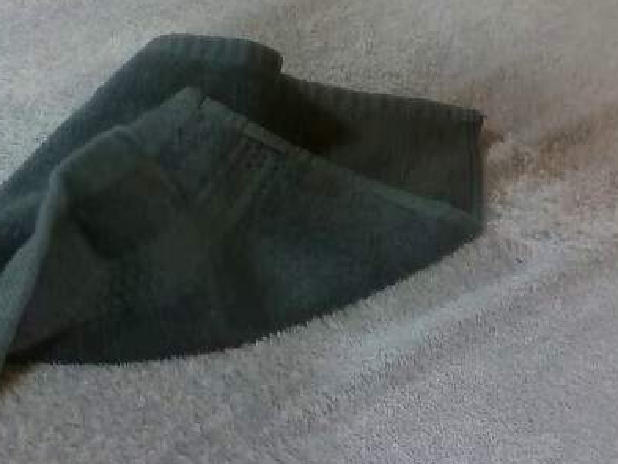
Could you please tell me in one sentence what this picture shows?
A dark, greenish-grey piece of cloth lies loosely folded on a pale, fluffy surface.
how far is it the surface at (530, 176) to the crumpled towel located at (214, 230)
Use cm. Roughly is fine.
roughly 17 cm
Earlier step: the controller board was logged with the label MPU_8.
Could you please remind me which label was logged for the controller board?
MPU_8
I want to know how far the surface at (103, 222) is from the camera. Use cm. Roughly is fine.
roughly 39 cm
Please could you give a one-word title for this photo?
Cloth
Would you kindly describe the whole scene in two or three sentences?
A dark greenish-grey cloth with ribbed edges lies folded and rumpled, running off the left side of the view. Beneath it is a light, fuzzy surface that looks like a carpet, rug or blanket. The lighting is rather dim and the image is slightly soft.
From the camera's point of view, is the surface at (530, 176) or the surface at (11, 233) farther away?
the surface at (530, 176)
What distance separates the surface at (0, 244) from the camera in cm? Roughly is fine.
roughly 38 cm
